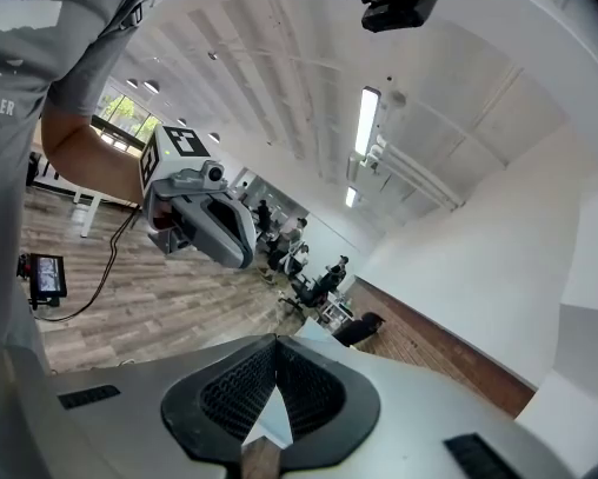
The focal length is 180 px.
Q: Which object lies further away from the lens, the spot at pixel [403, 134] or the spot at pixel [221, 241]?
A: spot at pixel [403, 134]
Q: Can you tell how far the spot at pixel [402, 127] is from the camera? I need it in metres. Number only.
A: 2.04
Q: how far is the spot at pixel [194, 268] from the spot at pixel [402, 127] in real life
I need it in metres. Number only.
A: 3.39
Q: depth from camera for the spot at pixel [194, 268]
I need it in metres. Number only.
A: 2.20
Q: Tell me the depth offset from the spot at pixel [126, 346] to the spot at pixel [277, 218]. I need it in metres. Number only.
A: 5.15
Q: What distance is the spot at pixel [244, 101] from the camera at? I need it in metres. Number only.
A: 4.36
